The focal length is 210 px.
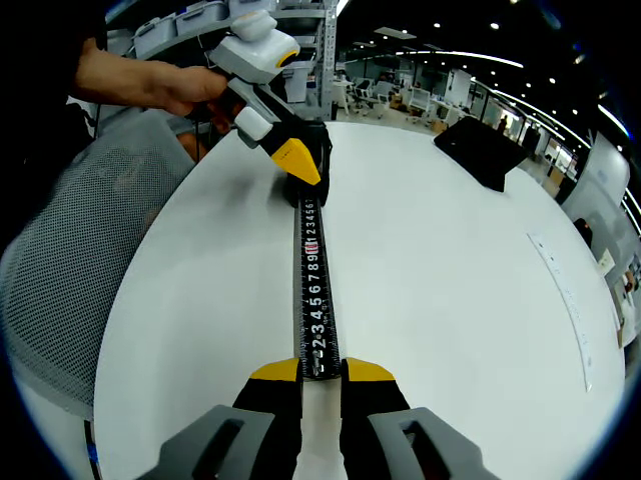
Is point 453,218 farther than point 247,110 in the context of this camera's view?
Yes

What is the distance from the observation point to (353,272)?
178mm

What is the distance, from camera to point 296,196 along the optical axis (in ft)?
0.741

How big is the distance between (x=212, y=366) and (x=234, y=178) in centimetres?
25.2

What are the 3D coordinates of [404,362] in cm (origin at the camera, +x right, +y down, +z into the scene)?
(5.8, 7.6, 12.9)

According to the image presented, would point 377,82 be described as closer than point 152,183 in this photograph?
No

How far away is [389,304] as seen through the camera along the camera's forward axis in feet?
0.523

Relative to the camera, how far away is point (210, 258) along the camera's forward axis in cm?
18.0

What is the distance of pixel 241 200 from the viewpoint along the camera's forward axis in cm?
24.0

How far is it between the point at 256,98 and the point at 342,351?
0.794ft

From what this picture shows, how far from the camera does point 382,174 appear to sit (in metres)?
0.297

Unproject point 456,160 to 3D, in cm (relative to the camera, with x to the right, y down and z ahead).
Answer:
(31.6, -22.5, 39.4)

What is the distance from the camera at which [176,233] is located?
0.657 ft

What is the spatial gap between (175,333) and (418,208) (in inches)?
11.43

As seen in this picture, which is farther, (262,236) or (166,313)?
(262,236)

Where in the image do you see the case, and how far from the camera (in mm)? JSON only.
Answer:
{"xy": [323, 149], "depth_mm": 196}

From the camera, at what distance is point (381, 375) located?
8.3 centimetres

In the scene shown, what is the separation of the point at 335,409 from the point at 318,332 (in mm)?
53
